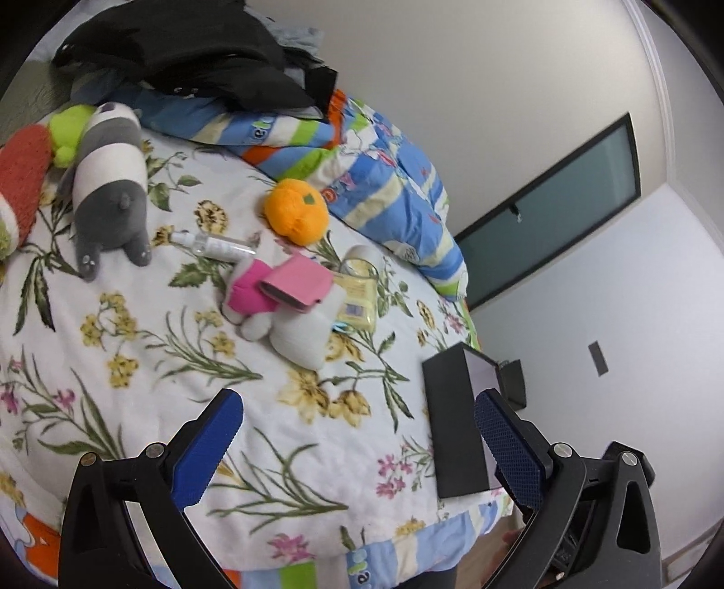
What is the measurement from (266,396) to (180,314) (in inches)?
6.20

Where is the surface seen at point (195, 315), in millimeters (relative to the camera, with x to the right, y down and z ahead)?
(-218, 9, 324)

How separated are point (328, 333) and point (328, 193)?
0.408 metres

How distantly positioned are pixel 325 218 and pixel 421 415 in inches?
17.89

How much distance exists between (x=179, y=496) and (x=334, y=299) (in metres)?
0.371

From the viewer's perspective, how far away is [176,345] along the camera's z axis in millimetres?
284

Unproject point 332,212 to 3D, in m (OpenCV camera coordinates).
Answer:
(-0.070, -0.249, 0.691)

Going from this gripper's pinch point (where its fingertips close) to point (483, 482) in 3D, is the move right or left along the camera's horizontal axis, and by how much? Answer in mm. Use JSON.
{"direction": "right", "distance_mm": 224}

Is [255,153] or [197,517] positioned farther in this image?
[255,153]

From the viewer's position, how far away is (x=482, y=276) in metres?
2.046

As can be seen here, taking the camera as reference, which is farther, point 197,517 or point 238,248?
point 238,248

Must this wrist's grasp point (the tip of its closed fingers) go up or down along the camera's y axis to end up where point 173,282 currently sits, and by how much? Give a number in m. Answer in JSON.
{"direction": "up", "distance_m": 0.070}

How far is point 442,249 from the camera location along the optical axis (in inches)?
30.97

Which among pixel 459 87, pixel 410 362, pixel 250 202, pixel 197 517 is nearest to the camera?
pixel 197 517

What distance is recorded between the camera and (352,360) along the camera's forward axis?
19.21 inches

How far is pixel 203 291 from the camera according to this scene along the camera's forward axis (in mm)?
347

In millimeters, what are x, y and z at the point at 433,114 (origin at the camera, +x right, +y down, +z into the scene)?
(338, -889, 1016)

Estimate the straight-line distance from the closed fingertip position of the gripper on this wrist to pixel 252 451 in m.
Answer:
0.243

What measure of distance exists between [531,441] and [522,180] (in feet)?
5.718

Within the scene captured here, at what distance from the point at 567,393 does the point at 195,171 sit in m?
2.376

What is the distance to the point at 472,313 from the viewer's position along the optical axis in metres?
2.448

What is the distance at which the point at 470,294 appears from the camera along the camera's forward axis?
2239 mm

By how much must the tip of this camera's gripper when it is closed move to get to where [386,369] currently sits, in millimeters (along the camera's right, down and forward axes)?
(54, 84, 408)

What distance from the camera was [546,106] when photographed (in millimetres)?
904

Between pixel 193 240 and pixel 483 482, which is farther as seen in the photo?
pixel 483 482

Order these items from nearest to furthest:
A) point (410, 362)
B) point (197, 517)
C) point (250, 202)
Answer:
point (197, 517) < point (250, 202) < point (410, 362)

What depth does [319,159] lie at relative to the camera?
0.582 meters
